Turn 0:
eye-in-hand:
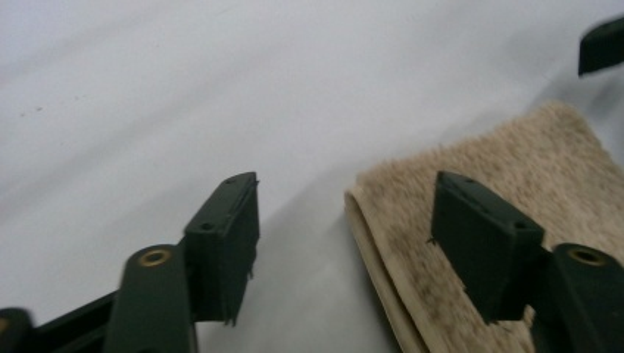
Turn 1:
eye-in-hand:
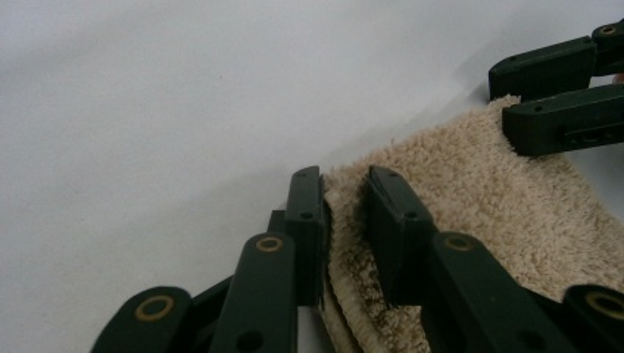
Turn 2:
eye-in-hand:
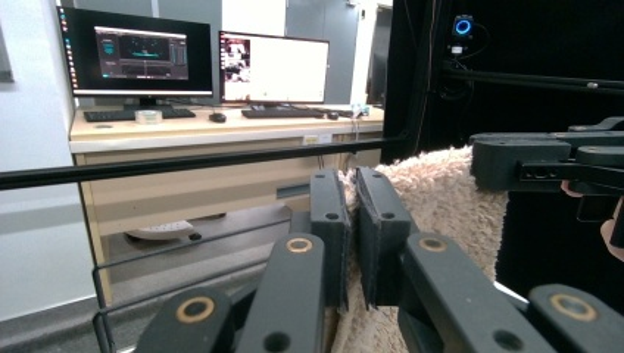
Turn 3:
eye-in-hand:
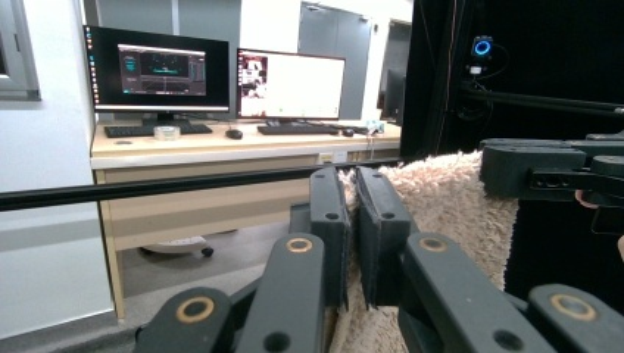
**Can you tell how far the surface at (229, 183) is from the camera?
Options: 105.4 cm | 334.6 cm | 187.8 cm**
105.4 cm

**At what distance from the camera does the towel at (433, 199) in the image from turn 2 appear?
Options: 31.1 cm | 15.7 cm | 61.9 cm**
15.7 cm

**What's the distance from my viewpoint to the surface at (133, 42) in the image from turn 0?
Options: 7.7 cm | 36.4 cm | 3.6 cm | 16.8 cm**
16.8 cm

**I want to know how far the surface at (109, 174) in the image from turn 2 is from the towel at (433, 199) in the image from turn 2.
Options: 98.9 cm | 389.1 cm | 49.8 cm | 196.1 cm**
98.9 cm

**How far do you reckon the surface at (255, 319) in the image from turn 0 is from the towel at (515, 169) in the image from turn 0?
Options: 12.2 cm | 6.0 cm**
12.2 cm

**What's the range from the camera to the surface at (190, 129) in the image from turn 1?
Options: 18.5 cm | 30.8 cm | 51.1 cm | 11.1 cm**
11.1 cm

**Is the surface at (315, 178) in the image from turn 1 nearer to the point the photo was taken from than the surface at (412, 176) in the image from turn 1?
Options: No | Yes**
Yes

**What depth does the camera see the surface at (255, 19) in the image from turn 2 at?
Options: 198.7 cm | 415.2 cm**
415.2 cm

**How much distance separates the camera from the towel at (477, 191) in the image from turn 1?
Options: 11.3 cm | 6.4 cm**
11.3 cm

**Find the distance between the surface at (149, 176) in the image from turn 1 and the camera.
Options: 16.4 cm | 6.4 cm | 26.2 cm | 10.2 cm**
10.2 cm

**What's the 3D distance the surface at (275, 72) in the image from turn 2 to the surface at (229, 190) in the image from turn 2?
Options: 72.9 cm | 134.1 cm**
72.9 cm

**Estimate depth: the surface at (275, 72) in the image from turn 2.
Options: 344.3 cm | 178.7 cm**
178.7 cm

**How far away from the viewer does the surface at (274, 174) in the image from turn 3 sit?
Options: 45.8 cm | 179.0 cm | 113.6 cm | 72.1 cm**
113.6 cm

